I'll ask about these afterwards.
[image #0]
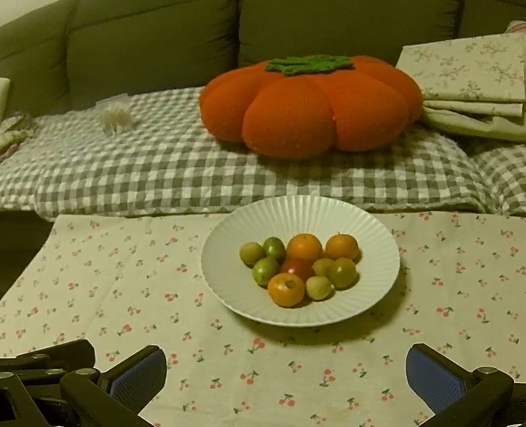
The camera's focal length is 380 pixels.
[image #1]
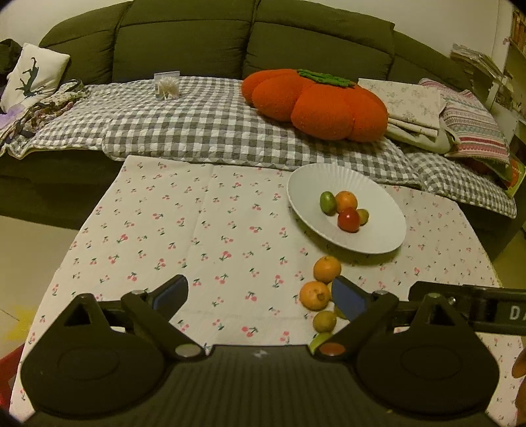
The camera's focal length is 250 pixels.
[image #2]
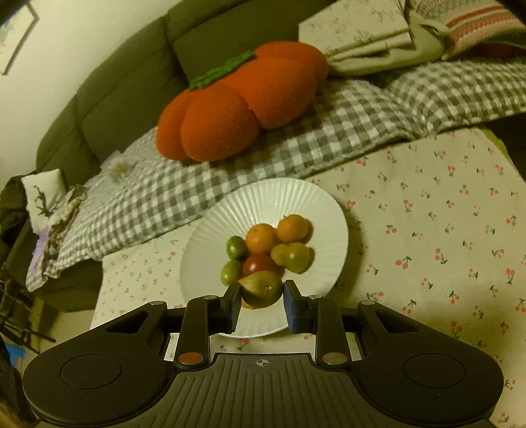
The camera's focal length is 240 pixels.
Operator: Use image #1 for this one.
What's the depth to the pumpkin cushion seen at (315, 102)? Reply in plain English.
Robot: Relative to the camera, the pumpkin cushion seen at (315, 102) sits at a depth of 432 millimeters.
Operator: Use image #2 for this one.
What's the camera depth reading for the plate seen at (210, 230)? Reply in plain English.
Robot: From the lens, the plate seen at (210, 230) is about 341 millimeters away.
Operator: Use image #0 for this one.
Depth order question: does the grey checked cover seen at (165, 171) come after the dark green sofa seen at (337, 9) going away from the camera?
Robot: No.
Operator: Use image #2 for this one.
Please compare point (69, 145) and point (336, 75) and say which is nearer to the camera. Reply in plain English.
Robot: Comparing point (69, 145) with point (336, 75), the nearer to the camera is point (336, 75).
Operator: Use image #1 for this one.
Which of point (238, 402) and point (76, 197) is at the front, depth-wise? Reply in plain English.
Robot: Of point (238, 402) and point (76, 197), nearest the camera position is point (238, 402).
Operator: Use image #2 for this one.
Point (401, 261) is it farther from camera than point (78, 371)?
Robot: Yes.
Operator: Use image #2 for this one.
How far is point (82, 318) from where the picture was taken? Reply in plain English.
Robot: The depth of point (82, 318) is 1020 millimeters.
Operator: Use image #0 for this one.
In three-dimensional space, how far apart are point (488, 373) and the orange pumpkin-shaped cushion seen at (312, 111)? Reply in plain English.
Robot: The orange pumpkin-shaped cushion seen at (312, 111) lies at a distance from point (488, 373) of about 451 millimeters.
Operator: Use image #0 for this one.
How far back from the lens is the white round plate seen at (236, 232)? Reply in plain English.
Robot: The range from the camera to the white round plate seen at (236, 232) is 450 millimeters.
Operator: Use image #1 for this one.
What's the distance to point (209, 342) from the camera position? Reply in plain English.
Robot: Point (209, 342) sits 236 millimeters from the camera.
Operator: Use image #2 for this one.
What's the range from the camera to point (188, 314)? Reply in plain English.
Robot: Point (188, 314) is at a depth of 81 millimeters.
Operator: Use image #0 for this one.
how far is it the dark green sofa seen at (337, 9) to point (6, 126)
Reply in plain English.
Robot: The distance separating the dark green sofa seen at (337, 9) and point (6, 126) is roughly 1004 millimeters.
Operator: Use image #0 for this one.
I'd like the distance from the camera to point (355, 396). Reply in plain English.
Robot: Measured from the camera, point (355, 396) is 287 millimeters away.
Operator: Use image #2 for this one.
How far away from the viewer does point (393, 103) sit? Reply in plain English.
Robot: The distance between the lens and point (393, 103) is 338 millimeters.
